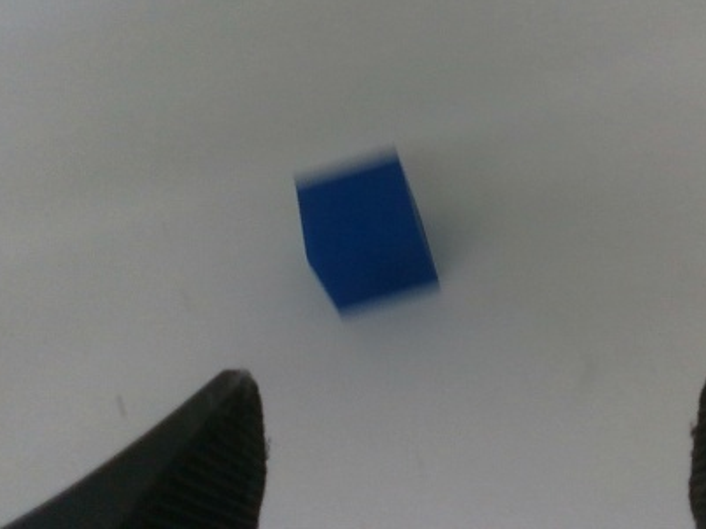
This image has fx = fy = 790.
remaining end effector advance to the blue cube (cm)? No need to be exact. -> 22 cm.
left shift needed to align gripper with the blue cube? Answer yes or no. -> Yes.
